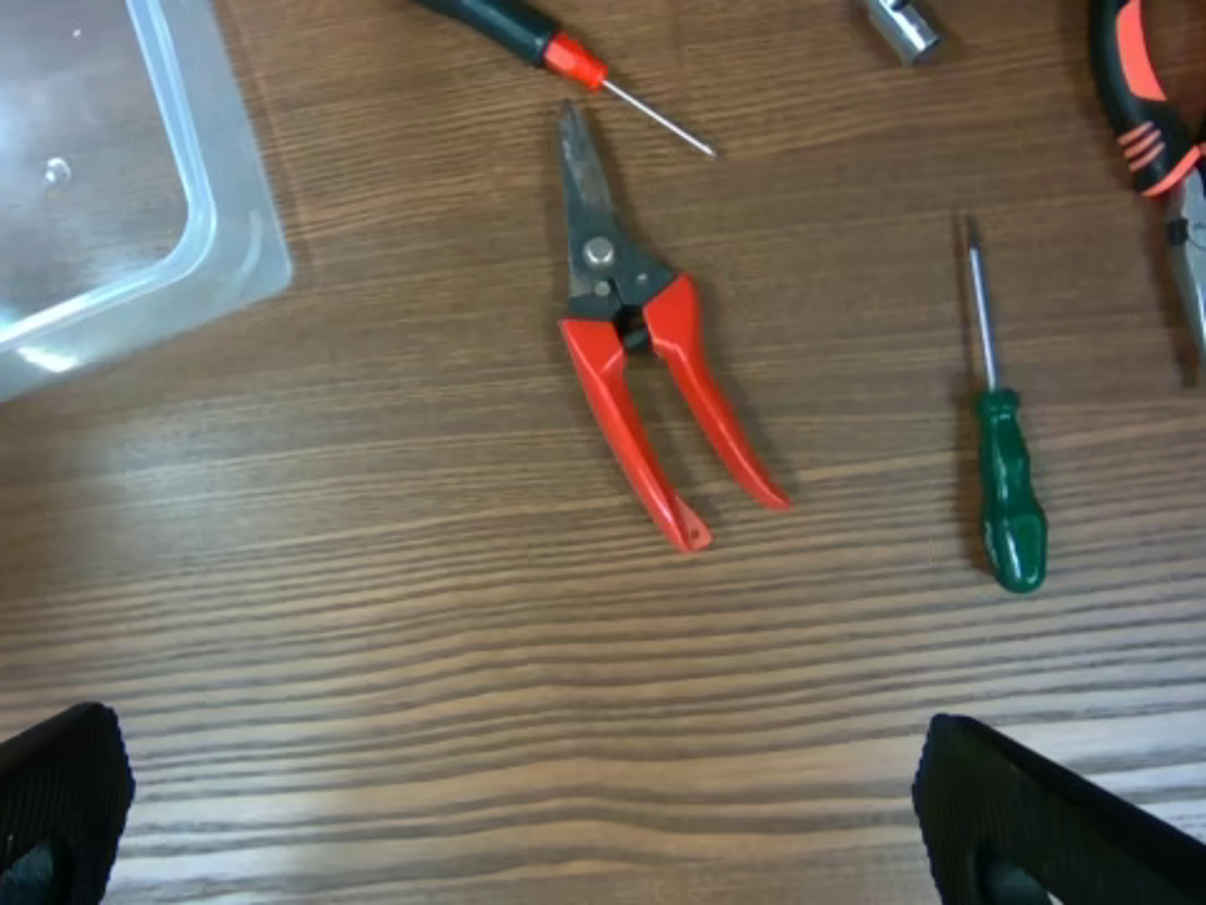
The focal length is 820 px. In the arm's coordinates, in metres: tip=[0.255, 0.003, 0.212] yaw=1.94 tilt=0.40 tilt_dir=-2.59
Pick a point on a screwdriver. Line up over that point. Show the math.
Screwdriver: pixel (569, 61)
Spot straight below the gripper: (566, 519)
Error right in the picture ≈ 0.000 m
Error up in the picture ≈ 0.172 m
Picture right, in the arm's axes = (cos(yaw), sin(yaw)) = (cos(1.94), sin(1.94)) = (-0.361, 0.933)
Picture up, in the arm's axes = (-sin(yaw), cos(yaw)) = (-0.933, -0.361)
Move = error right × picture right + error up × picture up = 0.000 × (-0.361, 0.933) + 0.172 × (-0.933, -0.361) = (-0.160, -0.062) m
Target = tip + move = (0.255, 0.003) + (-0.160, -0.062) = (0.095, -0.059) m
Distance to move = √((-0.160)² + (-0.062)²) = 0.172 m
Lined up already (within 0.02 m)? 0.172 ≥ 0.02, so no
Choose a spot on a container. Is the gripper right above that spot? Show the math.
Container: pixel (1, 212)
Spot straight below the gripper: (566, 519)
Error right in the picture ≈ -0.239 m
Error up in the picture ≈ 0.125 m
Picture right, in the arm's axes = (cos(yaw), sin(yaw)) = (cos(1.94), sin(1.94)) = (-0.361, 0.933)
Picture up, in the arm's axes = (-sin(yaw), cos(yaw)) = (-0.933, -0.361)
Move = error right × picture right + error up × picture up = -0.239 × (-0.361, 0.933) + 0.125 × (-0.933, -0.361) = (-0.030, -0.268) m
Target = tip + move = (0.255, 0.003) + (-0.030, -0.268) = (0.225, -0.265) m
Distance to move = √((-0.030)² + (-0.268)²) = 0.270 m
Lined up (within 0.02 m)? 0.270 ≥ 0.02, so no
